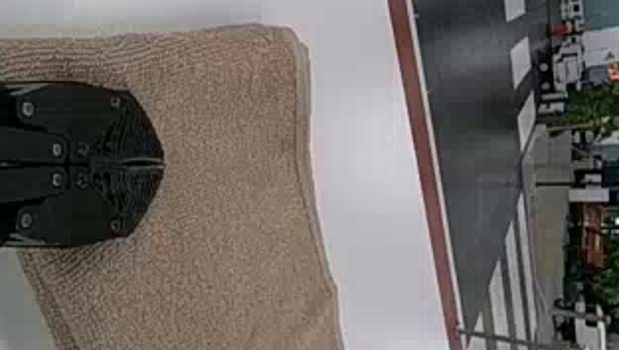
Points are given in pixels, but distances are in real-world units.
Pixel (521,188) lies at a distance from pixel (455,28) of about 8.7 ft.
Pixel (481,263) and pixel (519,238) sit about 5.2 ft from each other.
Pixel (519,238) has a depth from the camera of 16.4 ft.
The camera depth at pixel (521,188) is 17.1 ft.
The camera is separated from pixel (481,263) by 12.2 ft.
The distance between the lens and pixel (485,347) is 12.3 ft.
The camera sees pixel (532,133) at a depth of 19.8 ft.
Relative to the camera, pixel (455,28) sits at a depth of 11.1 ft.
